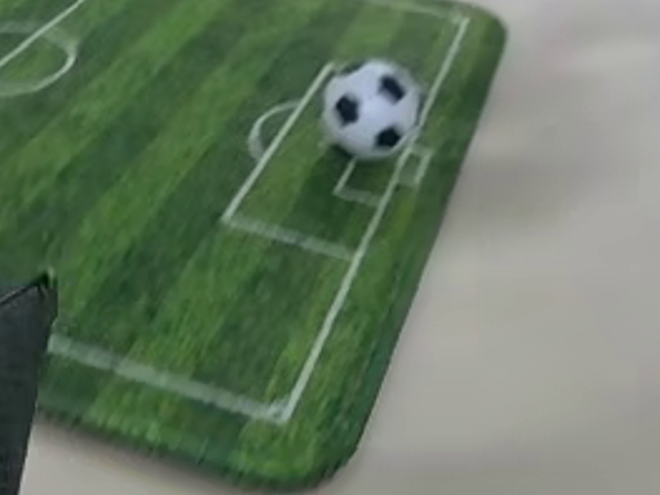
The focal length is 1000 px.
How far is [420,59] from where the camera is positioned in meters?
0.272

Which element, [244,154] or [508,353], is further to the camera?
[244,154]

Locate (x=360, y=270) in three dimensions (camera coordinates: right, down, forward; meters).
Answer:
(0.006, 0.005, 0.194)

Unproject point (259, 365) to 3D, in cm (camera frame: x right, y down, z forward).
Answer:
(-1.2, 2.0, 17.0)

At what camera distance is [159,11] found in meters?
0.275

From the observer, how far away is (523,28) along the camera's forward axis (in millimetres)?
299

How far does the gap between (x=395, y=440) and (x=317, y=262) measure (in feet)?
0.147

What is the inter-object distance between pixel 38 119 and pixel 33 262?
5.1 centimetres

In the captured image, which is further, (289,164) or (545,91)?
(545,91)

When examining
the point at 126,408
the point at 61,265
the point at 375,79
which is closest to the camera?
the point at 126,408

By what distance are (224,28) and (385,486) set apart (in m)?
0.155

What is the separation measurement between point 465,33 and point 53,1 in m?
0.117

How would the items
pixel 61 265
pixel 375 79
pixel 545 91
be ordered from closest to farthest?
pixel 61 265 < pixel 375 79 < pixel 545 91

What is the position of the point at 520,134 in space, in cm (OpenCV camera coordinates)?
(4.7, -2.8, 24.8)

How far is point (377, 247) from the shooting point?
0.658 ft

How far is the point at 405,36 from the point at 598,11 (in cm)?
7.3

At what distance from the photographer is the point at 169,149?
22.0 centimetres

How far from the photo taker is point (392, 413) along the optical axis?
0.168 m

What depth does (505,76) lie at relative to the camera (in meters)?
0.273

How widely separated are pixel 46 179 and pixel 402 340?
82 mm

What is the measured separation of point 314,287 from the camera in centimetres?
18.9

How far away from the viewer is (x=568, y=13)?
1.017ft
